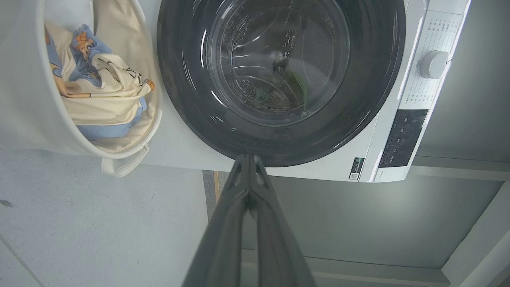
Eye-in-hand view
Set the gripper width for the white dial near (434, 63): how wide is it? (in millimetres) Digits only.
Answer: 53
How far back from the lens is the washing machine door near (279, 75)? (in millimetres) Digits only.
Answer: 468
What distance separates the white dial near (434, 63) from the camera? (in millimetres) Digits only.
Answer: 385
